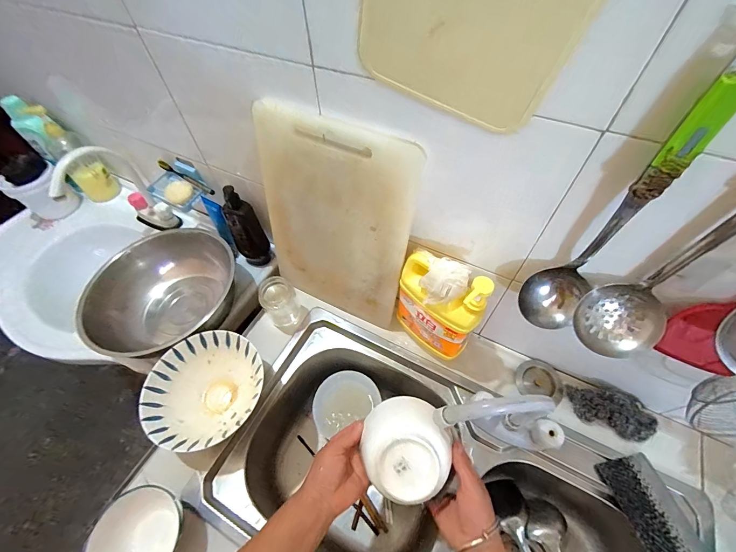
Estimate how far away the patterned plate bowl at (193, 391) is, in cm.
58.2
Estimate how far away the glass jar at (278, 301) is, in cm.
66.9
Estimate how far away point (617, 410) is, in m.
0.541
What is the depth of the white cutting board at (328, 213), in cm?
57.1
